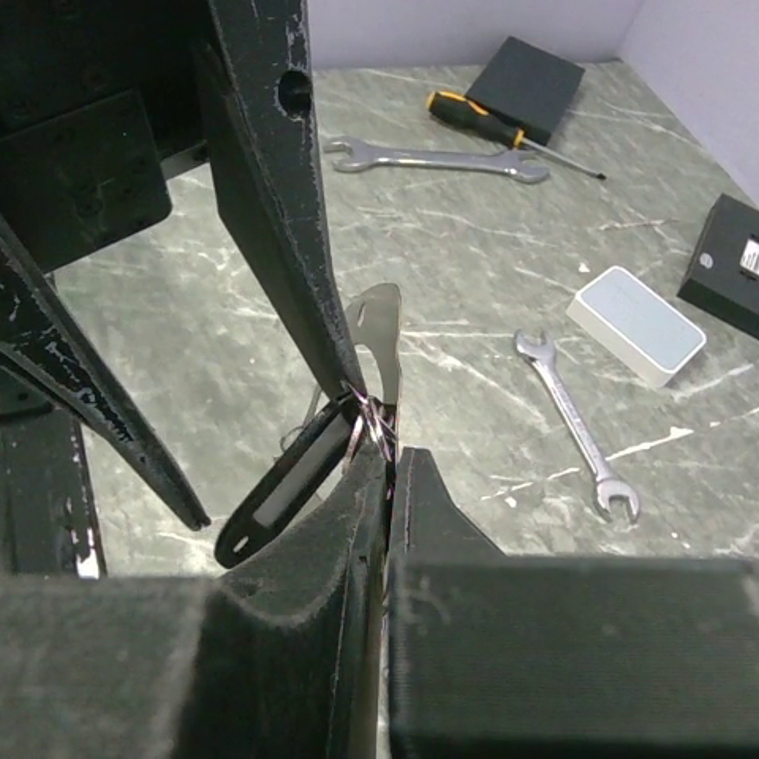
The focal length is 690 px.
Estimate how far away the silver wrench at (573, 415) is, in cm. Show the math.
Real span: about 14.3 cm
Opposite edges: (535, 341), (616, 500)
Span in pixels = sqrt((616 - 535)^2 + (500 - 341)^2) = 178 px
Depth = focal length * real span / span in pixels = 690 * 14.3 / 178 = 55.4 cm
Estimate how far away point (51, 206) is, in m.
0.16
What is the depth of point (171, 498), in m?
0.15
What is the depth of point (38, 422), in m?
0.43
